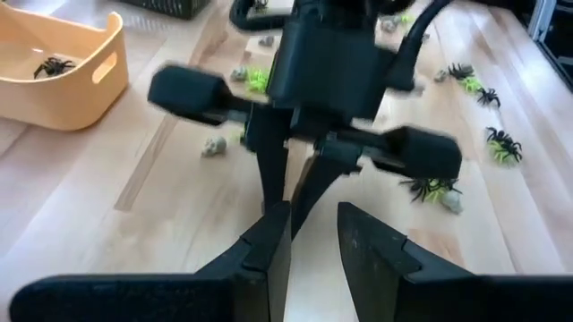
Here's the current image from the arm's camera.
<question>The black spider at column 54, row 65 on the left side of the tool?</question>
<answer>Yes</answer>
<question>Tool tip moves 0.08 m along its heading. Still short of the black spider at column 54, row 65 afterwards?</question>
<answer>Yes</answer>
<question>Please report the up or down distance, in the wrist camera image, between the gripper's pointing line and the black spider at column 54, row 65. Reply in plain English.</question>
<answer>It's 0.050 m up.</answer>
